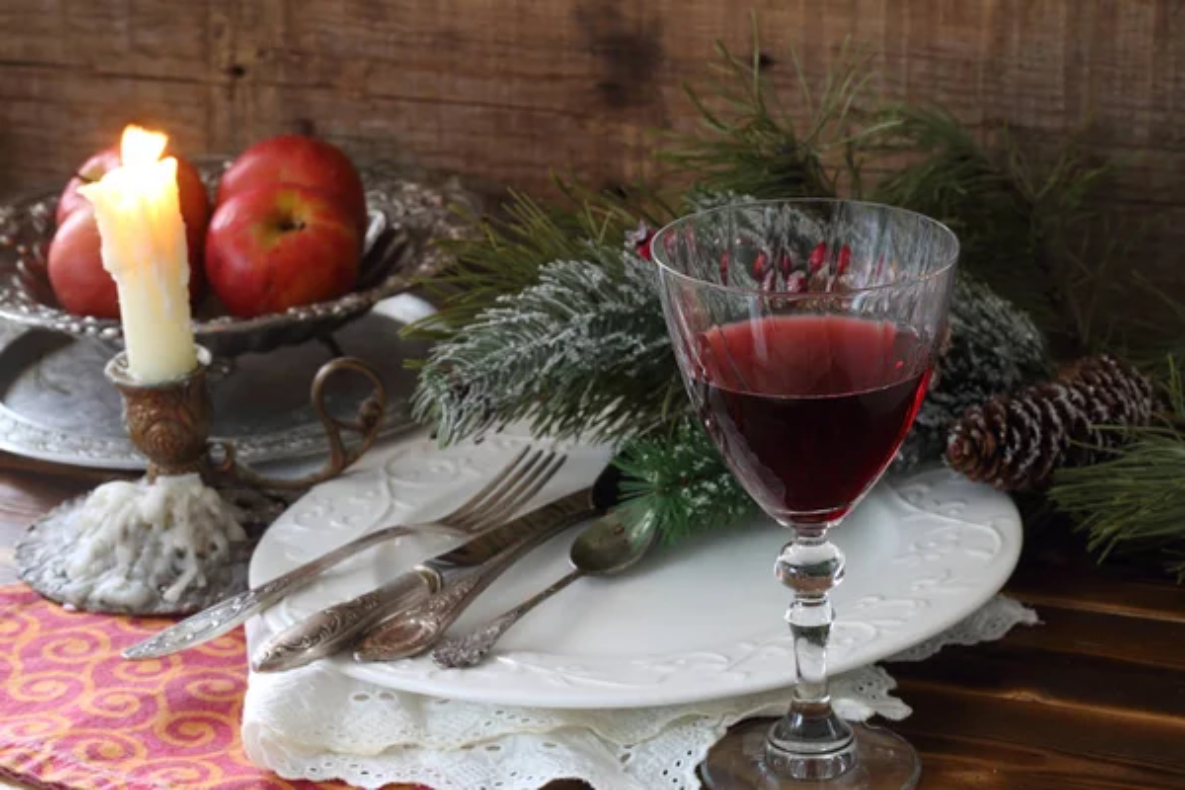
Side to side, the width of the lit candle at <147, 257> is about 2.9 cm.
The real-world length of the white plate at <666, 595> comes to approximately 25.2 cm.
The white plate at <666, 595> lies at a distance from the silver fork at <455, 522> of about 9.0 cm.
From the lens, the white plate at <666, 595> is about 86.1 cm away.
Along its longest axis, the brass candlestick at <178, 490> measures 14.5 cm.
